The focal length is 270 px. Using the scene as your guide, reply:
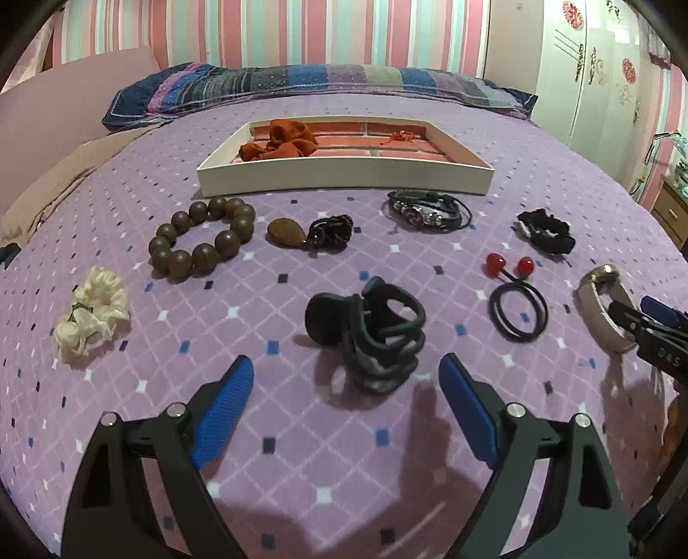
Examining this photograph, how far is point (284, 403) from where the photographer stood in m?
0.116

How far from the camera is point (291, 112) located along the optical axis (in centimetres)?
57.7

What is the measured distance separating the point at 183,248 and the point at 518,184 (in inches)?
17.13

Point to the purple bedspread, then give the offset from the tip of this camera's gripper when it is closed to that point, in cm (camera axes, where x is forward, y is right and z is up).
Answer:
(300,451), offset (-2.9, -2.0, -4.2)

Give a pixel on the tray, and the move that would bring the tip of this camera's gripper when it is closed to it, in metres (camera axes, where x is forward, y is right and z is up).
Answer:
(344, 176), offset (0.121, 0.000, 0.141)

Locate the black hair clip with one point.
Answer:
[368,331]

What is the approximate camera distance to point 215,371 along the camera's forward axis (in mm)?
122

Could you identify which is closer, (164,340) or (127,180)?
(164,340)

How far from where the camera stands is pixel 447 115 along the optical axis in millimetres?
667

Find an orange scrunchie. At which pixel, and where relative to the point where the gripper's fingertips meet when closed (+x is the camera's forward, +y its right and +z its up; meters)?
(280,140), offset (0.140, -0.074, 0.200)

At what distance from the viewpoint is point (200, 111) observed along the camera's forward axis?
831 millimetres

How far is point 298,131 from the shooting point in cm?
27.6

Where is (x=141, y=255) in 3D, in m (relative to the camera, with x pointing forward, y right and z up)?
(0.184, -0.180, 0.024)

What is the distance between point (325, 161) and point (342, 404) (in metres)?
0.214

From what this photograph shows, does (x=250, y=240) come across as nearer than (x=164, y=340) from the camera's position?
No

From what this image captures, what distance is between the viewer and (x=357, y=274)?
0.574 ft

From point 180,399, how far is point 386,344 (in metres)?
0.108

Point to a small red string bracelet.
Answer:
(402, 137)

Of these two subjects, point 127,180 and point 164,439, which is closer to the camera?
point 164,439

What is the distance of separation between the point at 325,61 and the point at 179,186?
5.215 ft

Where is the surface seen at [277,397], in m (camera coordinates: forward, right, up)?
(0.117, -0.033, -0.056)

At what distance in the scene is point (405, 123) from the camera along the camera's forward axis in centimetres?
41.6
